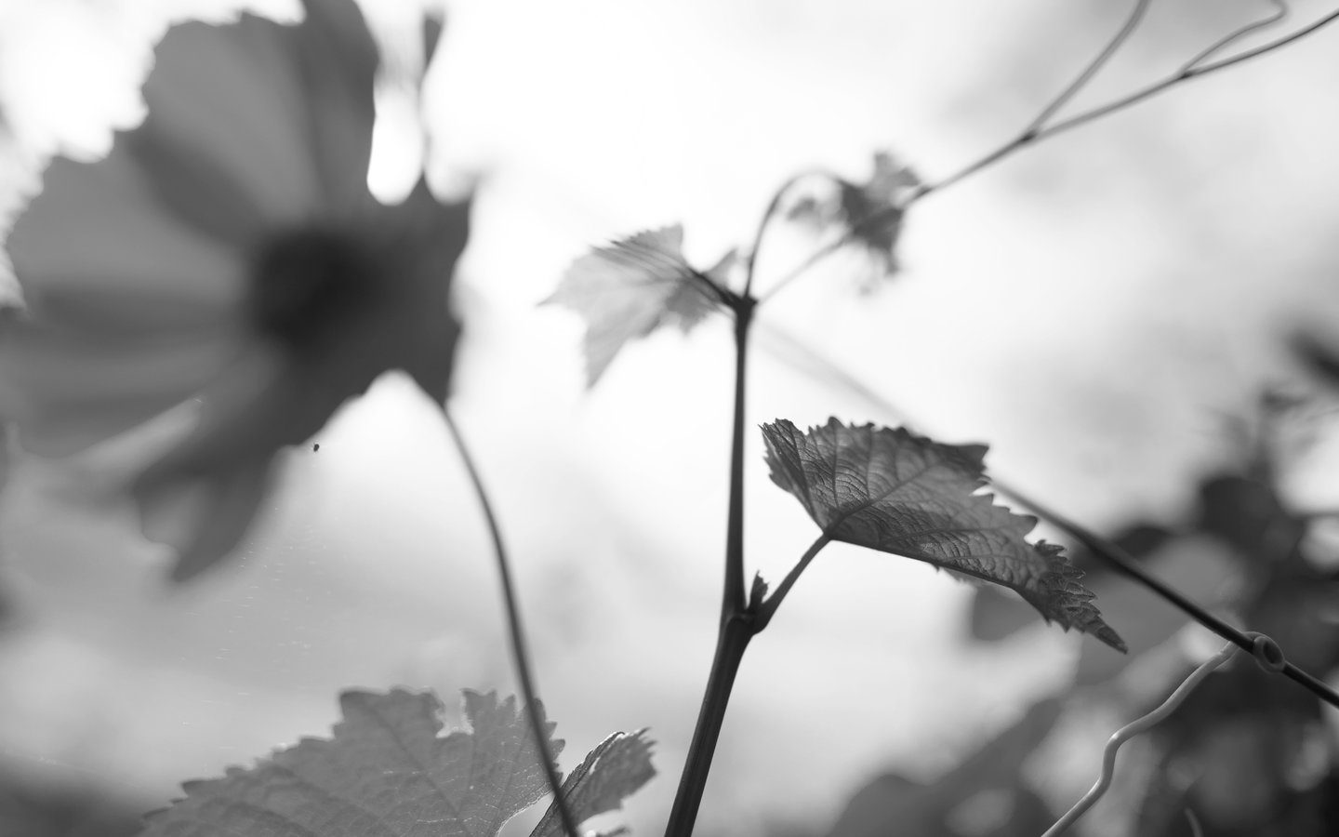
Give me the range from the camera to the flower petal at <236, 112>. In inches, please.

Approximately 6.9 inches.

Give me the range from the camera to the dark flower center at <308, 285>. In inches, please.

Approximately 7.0 inches.

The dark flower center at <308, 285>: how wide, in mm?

15 millimetres

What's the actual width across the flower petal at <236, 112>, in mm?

24 millimetres

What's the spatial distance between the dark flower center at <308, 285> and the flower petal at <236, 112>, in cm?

2.5 centimetres

